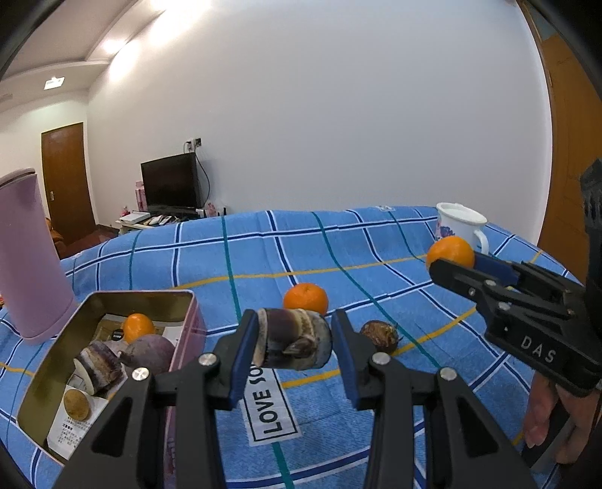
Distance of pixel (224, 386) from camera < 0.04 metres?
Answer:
no
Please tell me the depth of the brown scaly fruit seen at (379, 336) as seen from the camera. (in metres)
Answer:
0.188 metres
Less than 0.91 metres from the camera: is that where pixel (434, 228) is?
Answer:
yes
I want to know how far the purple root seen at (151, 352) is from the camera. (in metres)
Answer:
0.136 metres
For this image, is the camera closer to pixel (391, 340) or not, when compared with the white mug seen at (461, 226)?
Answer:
yes
